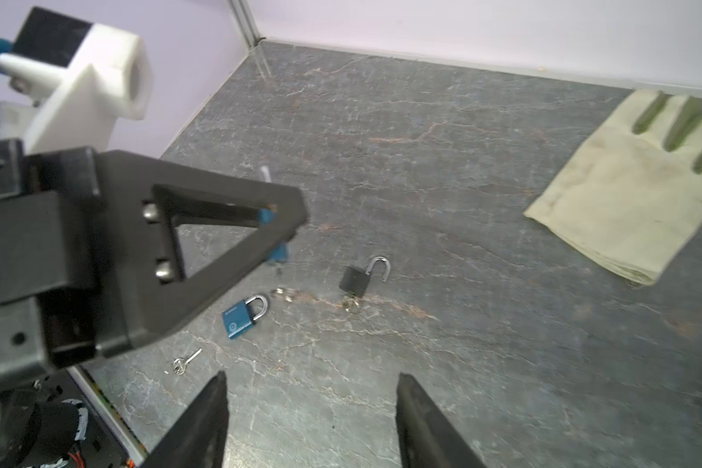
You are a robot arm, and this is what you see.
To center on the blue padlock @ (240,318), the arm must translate left.
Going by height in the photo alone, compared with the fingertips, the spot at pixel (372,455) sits lower.
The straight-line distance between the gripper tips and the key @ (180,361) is 38.2 centimetres.
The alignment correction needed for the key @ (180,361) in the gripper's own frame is 17.4 centimetres left and 25.6 centimetres down.
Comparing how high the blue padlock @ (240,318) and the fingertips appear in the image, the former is higher.
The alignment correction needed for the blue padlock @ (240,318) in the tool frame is 9.1 centimetres left and 20.0 centimetres down.
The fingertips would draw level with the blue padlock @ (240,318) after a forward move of 24.0 centimetres.
